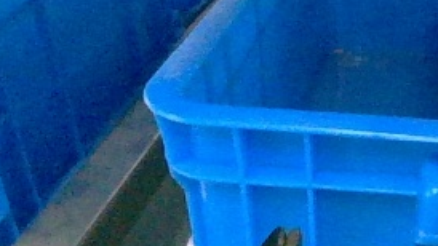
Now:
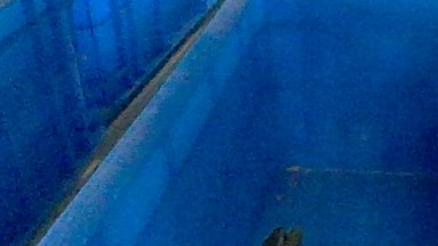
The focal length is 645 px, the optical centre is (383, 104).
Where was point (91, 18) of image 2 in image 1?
out of view
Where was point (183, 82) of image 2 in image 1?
out of view
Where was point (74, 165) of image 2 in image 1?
[165, 49]
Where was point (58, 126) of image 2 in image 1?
[155, 16]
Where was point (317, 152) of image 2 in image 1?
[356, 38]
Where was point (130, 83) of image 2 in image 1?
out of view
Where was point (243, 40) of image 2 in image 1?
out of view
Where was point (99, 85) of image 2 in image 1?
out of view
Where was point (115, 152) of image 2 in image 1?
out of view
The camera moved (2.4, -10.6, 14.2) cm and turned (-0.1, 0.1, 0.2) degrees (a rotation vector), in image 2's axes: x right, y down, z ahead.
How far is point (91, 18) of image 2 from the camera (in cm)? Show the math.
Same point in image 1: out of view, so can't triangulate
Depth by eye ≈ 57.3 cm
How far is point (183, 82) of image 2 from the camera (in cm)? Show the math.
Same point in image 1: out of view, so can't triangulate
Depth by eye ≈ 31.6 cm
